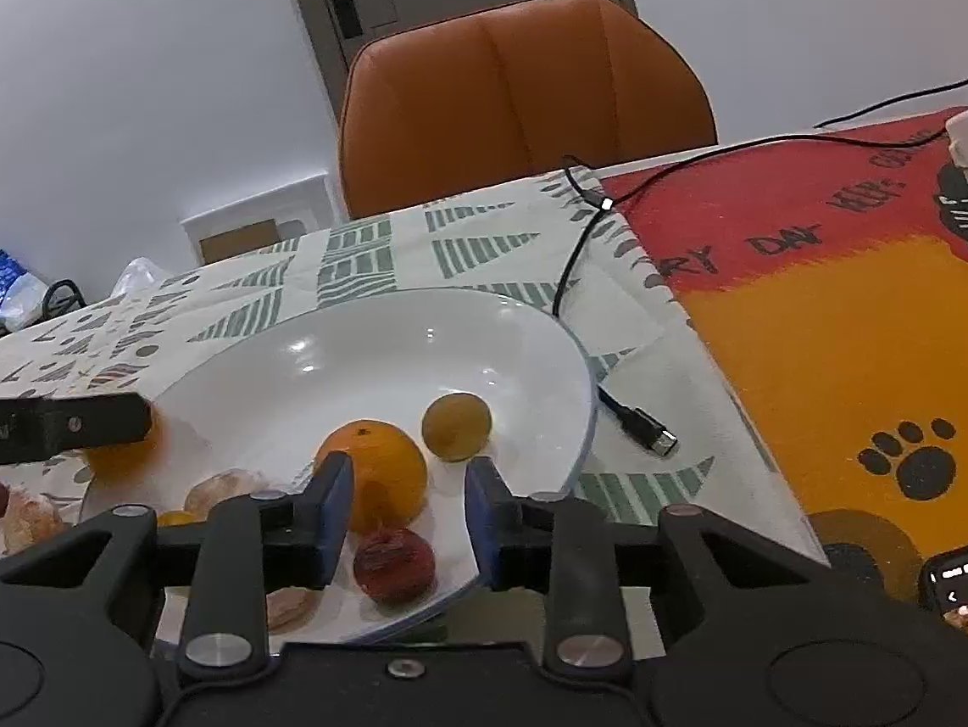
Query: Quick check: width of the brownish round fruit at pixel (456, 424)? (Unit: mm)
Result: 26 mm
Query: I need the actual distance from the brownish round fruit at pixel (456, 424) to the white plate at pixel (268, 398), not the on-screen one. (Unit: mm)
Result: 110 mm
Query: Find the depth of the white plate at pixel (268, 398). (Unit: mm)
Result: 300 mm
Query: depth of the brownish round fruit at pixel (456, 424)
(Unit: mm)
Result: 231 mm
